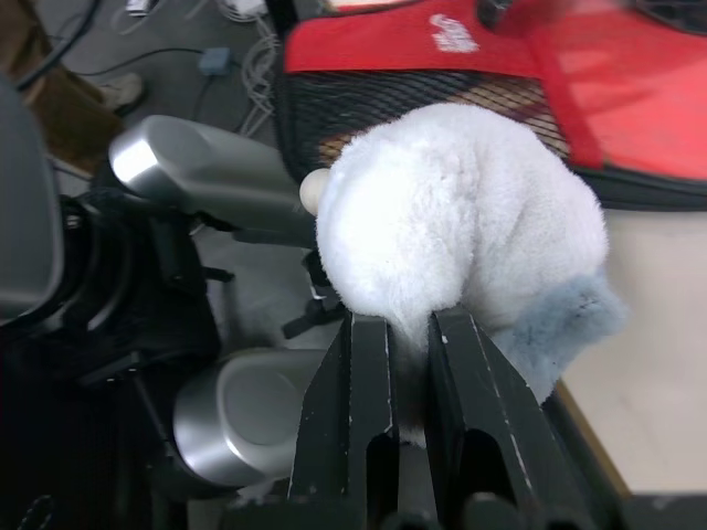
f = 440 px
Input: Is point (x=616, y=434) out past 100 mm from the camera?
Output: Yes
Input: Is point (x=420, y=262) out past 100 mm from the camera?
Output: No
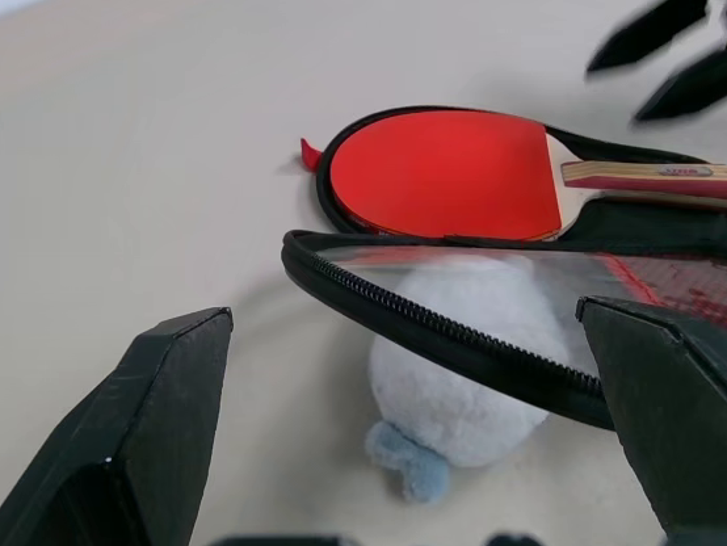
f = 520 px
Input: Is point (x=414, y=323) out past 200 mm from the camera?
Output: No
Input: Is point (x=568, y=139) out past 540 mm from the camera?
Output: No
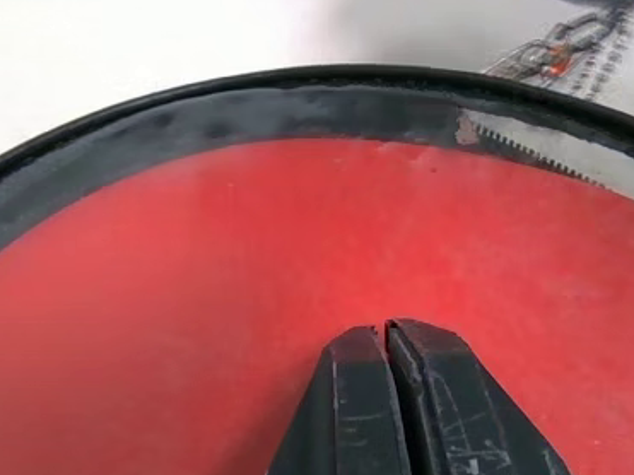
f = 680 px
Input: Is point (x=181, y=197) out past 300 mm from the camera?
Output: No
Input: Is point (x=188, y=144) out past 80 mm from the camera?
Output: Yes
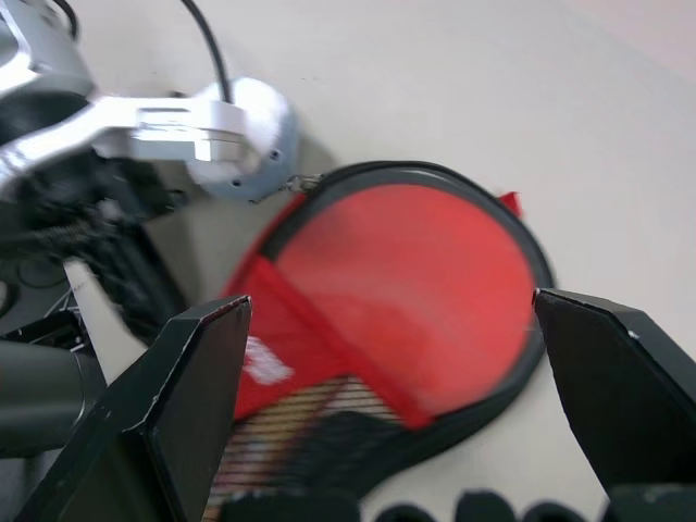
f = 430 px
Input: Is point (x=351, y=333) out past 200 mm from the camera?
Output: Yes
Input: Is point (x=322, y=484) out past 320 mm from the camera?
Output: No
